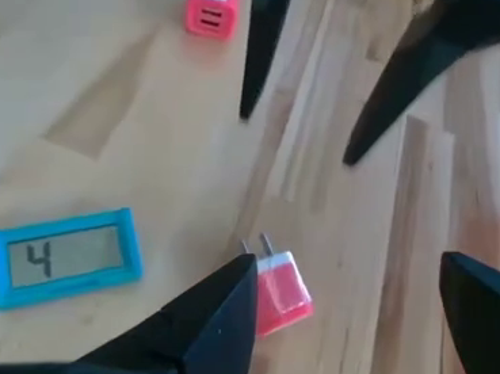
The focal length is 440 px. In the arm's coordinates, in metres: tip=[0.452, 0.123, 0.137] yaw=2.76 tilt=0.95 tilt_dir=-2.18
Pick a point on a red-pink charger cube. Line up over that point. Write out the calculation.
Red-pink charger cube: pixel (285, 304)
Going straight down, the gripper lands at: (251, 365)
Offset right in the image ≈ 0.009 m
Offset up in the image ≈ 0.024 m
Image right, in the arm's axes = (cos(yaw), sin(yaw)) = (cos(2.76), sin(2.76)) = (-0.928, 0.372)
Image up, in the arm's axes = (-sin(yaw), cos(yaw)) = (-0.372, -0.928)
Move = offset right * image right + offset up * image up = 0.009 * (-0.928, 0.372) + 0.024 * (-0.372, -0.928) = (-0.017, -0.019) m
Goal = tip + move = (0.452, 0.123) + (-0.017, -0.019) = (0.435, 0.104) m
Distance to move = sqrt((-0.017)^2 + (-0.019)^2) = 0.025 m
Lined up before moving (within 0.02 m)? 0.025 >= 0.02, so no
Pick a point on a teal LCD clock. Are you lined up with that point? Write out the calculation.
Teal LCD clock: pixel (68, 256)
Going straight down, the gripper lands at: (251, 365)
Offset right in the image ≈ -0.095 m
Offset up in the image ≈ 0.040 m
Image right, in the arm's axes = (cos(yaw), sin(yaw)) = (cos(2.76), sin(2.76)) = (-0.928, 0.372)
Image up, in the arm's axes = (-sin(yaw), cos(yaw)) = (-0.372, -0.928)
Move = offset right * image right + offset up * image up = -0.095 * (-0.928, 0.372) + 0.040 * (-0.372, -0.928) = (0.073, -0.072) m
Goal = tip + move = (0.452, 0.123) + (0.073, -0.072) = (0.525, 0.051) m
Distance to move = sqrt(0.073^2 + (-0.072)^2) = 0.103 m
Lined up (within 0.02 m)? 0.103 >= 0.02, so no
